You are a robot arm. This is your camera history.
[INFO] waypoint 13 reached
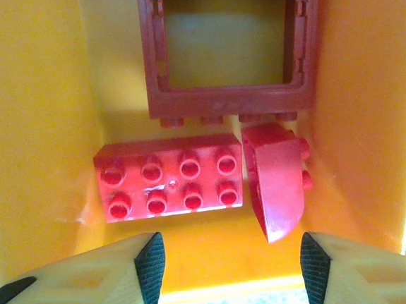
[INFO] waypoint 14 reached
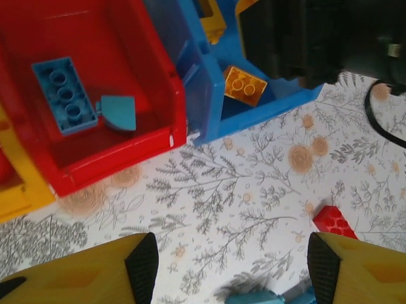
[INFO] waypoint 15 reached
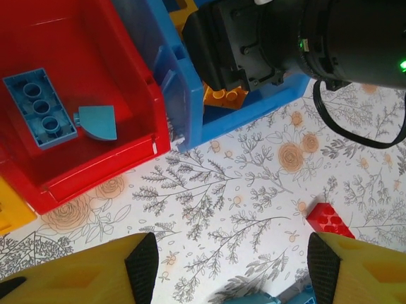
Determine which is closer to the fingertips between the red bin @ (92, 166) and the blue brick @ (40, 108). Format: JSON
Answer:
{"estimate": "red bin"}
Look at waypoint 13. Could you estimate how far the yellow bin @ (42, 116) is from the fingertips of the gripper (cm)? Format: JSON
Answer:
{"estimate_cm": 7.5}
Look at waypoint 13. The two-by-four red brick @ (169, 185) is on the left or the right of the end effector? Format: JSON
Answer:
{"estimate": "left"}
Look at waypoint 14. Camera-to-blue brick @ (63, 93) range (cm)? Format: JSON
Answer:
{"estimate_cm": 24.3}
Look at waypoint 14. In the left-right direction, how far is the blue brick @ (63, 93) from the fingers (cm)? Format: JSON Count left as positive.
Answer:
{"left_cm": 14.9}
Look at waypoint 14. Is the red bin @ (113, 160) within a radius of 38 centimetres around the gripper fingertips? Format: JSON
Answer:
{"estimate": true}
